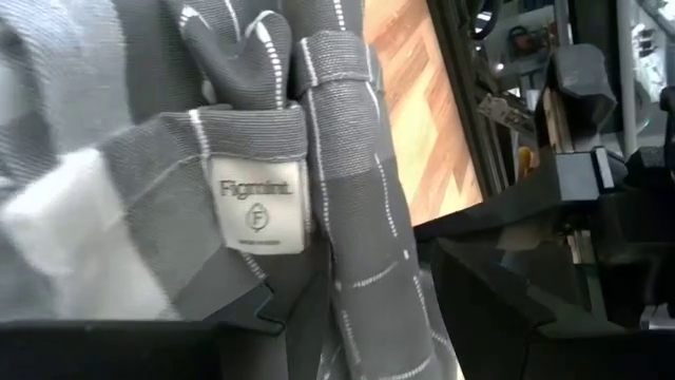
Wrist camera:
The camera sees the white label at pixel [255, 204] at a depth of 9.7 cm.
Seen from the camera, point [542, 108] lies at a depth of 17.1 cm.
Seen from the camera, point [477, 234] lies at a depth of 14.8 cm.
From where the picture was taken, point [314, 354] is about 8.0 cm away.
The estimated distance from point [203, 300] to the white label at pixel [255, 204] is 3.0 cm.
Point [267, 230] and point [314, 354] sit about 3.6 cm from each other.
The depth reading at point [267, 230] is 9.9 cm.
